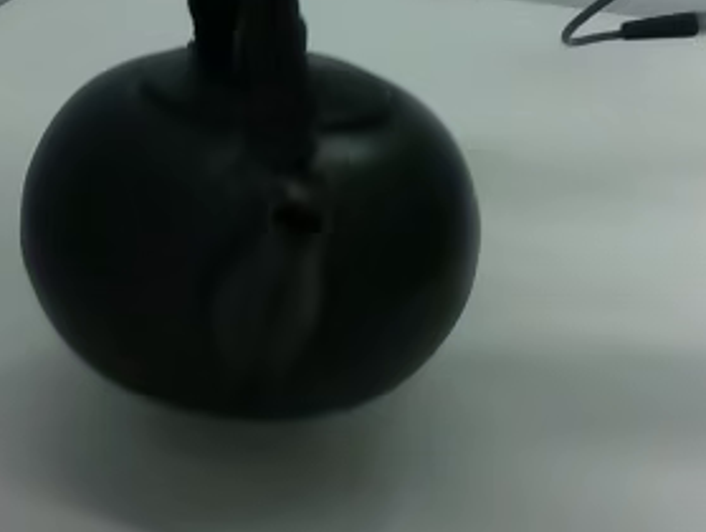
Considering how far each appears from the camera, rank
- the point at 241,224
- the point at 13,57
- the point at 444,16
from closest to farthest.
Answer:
the point at 241,224 < the point at 13,57 < the point at 444,16

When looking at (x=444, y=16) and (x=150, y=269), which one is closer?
(x=150, y=269)

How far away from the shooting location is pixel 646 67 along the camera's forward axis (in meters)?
0.808

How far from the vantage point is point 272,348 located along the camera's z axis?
0.413 metres

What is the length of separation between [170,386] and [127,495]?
1.78 inches

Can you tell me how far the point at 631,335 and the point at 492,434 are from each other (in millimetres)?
88

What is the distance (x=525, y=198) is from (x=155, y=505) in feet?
0.857

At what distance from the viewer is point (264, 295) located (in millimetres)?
406

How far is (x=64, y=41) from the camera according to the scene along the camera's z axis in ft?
2.567

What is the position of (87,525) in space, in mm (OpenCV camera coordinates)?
(-76, 74, 438)

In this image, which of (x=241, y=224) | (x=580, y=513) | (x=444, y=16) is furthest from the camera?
(x=444, y=16)

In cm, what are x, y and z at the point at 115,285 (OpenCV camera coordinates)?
(-6.4, 0.5, 41.5)

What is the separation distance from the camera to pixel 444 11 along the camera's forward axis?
2.839ft

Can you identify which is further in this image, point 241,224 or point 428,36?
point 428,36

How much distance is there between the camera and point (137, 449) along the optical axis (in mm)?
473

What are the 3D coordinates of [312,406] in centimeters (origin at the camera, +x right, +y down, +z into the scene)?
(-1.1, 3.9, 43.3)

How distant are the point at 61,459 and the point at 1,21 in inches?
15.55

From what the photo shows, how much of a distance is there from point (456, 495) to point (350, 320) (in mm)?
82

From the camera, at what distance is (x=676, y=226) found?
644 mm

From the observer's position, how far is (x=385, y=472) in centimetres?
47.7

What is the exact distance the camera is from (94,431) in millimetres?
479

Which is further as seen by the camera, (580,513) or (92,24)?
(92,24)

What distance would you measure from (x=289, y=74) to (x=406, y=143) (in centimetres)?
3.9
